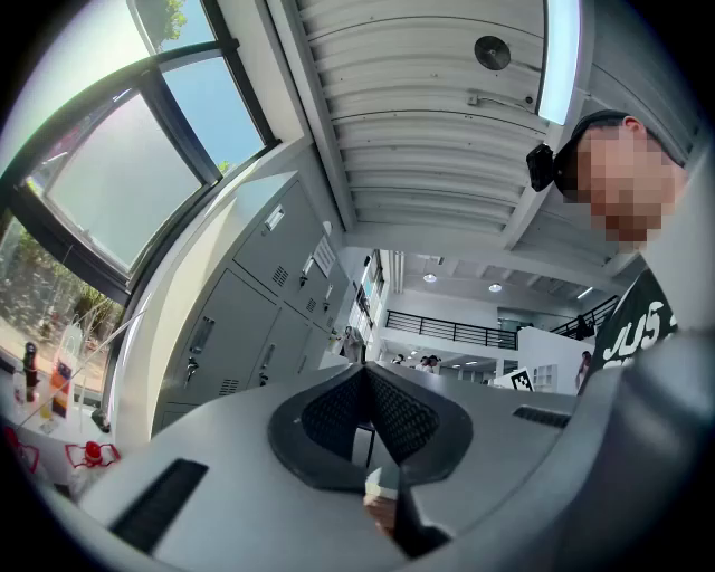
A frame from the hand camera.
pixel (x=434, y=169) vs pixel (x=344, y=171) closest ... Pixel (x=434, y=169).
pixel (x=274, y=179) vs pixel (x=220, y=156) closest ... Pixel (x=274, y=179).
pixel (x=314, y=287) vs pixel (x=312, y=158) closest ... Pixel (x=314, y=287).
